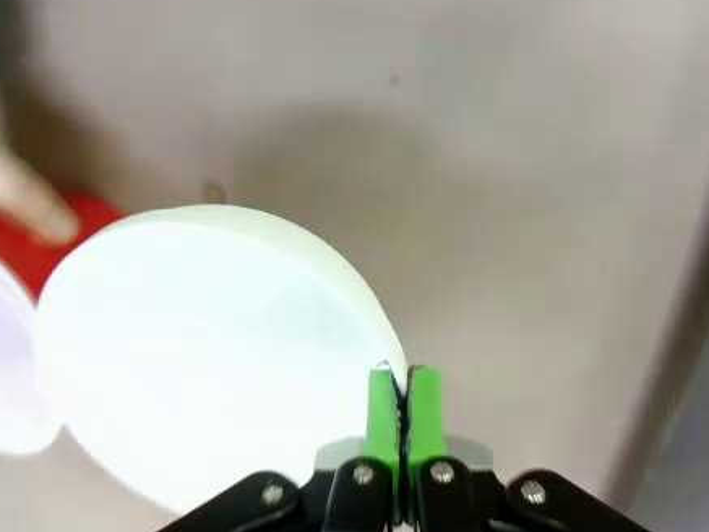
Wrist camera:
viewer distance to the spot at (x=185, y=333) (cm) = 17
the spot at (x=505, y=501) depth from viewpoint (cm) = 10
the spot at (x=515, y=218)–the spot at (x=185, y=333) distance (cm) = 15
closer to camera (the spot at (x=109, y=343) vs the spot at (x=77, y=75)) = spot at (x=109, y=343)
